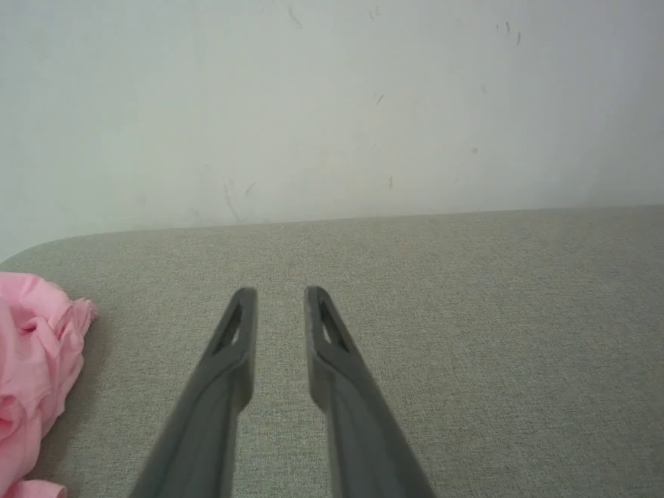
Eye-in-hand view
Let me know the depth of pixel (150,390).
Approximately 25.6 cm.
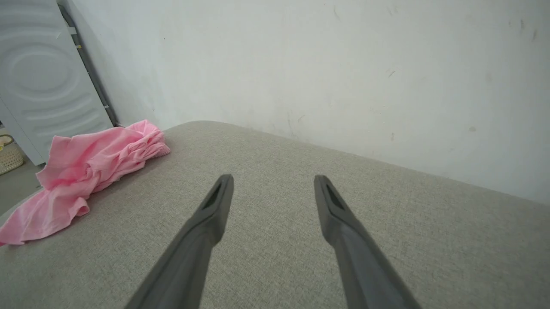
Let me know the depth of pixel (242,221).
Approximately 24.4 cm.
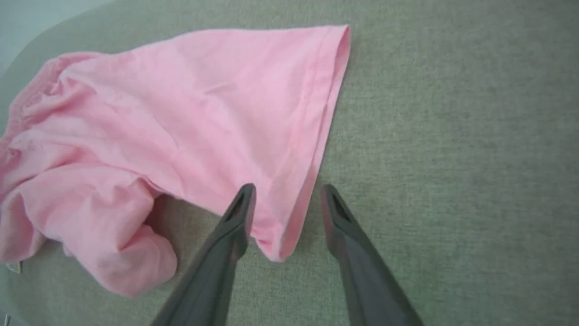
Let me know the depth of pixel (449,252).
Approximately 11.4 cm.
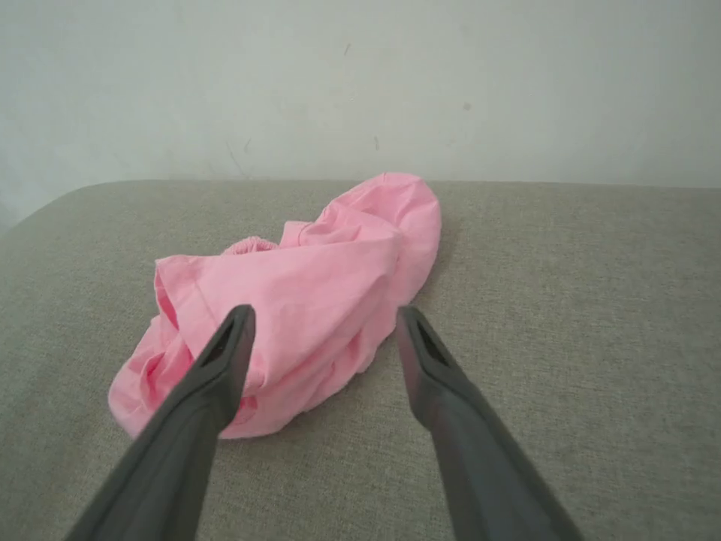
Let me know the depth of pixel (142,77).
Approximately 58.2 cm.
